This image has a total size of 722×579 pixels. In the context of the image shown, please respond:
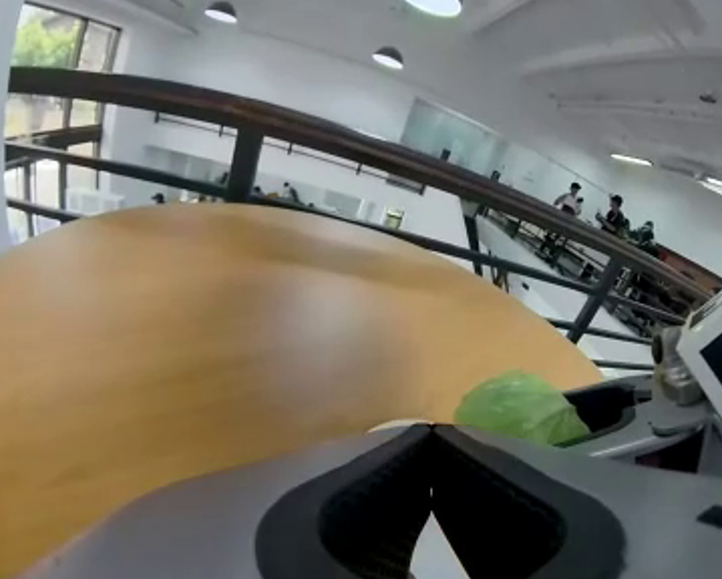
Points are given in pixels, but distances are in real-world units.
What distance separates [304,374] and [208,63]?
747.6 centimetres

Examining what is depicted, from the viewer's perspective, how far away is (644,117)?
3588mm

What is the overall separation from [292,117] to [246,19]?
22.068ft

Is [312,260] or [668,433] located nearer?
[668,433]

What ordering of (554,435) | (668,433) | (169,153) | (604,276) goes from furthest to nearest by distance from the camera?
(169,153), (604,276), (554,435), (668,433)

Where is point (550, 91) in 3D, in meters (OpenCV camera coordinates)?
(4.091, -4.555, 5.151)

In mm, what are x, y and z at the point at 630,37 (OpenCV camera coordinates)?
(3439, -3478, 2251)

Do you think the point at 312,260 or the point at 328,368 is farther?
the point at 312,260

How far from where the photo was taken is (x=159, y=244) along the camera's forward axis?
445mm

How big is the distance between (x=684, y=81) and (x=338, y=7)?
604.2cm

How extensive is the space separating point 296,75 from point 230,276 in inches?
264.99

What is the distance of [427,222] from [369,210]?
1.19 metres

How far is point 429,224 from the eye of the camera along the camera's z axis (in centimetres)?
526.4

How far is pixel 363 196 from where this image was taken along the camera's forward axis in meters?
5.65

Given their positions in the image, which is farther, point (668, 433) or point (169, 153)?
point (169, 153)

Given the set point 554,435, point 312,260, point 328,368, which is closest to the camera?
point 554,435

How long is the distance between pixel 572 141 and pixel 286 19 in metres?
6.99

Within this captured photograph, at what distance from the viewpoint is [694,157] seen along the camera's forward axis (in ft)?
10.65

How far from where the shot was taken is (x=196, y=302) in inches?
14.19

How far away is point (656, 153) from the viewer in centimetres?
410.7

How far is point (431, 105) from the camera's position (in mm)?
5732

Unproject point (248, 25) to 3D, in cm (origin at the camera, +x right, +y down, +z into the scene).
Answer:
(-250.5, -513.7, 482.0)

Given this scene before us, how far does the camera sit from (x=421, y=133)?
19.800ft
